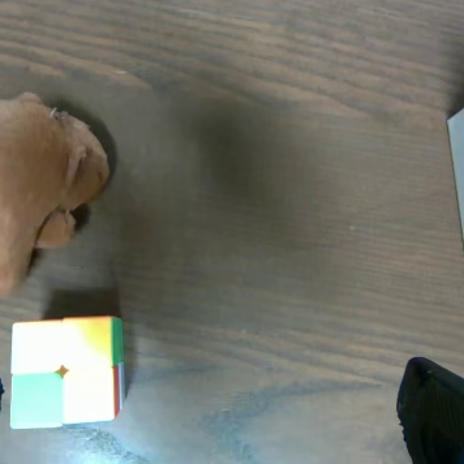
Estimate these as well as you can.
Query: Centring the small coloured puzzle cube at pixel (x=67, y=351) horizontally in the frame: does it need to travel right or left?
A. left B. right
Result: B
Query: Quick check: if the gripper pushes 8 inches straight ahead, do the fingertips go beyond the small coloured puzzle cube at pixel (x=67, y=351)?
A. Yes B. No
Result: A
